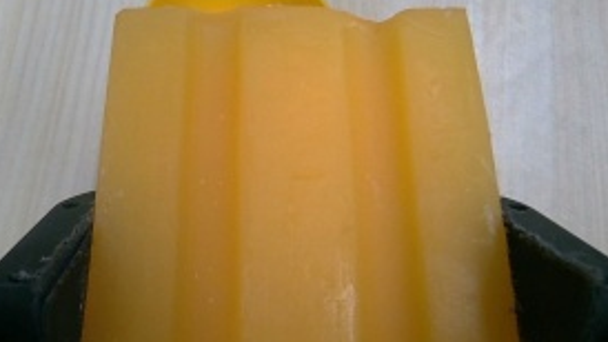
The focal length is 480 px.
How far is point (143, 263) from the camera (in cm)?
7.6
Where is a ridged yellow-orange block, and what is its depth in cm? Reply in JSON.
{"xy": [300, 320], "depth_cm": 7.3}
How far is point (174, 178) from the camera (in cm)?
7.9
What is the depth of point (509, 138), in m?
0.197
